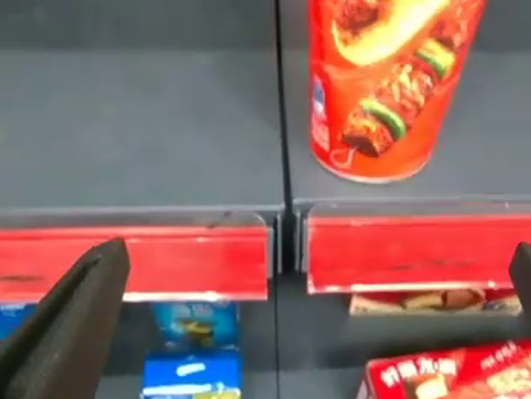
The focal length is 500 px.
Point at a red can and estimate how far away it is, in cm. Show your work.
Location: (389, 81)
Endpoints: (313, 89), (453, 89)
Span in pixels = 453 - 313 = 140 px
True span ≈ 6.0 cm
Depth = focal length × true span / span in pixels = 500 × 6.0 / 140 = 21.4 cm
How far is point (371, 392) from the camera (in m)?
0.479
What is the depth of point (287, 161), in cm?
26.2
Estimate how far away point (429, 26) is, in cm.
18.4
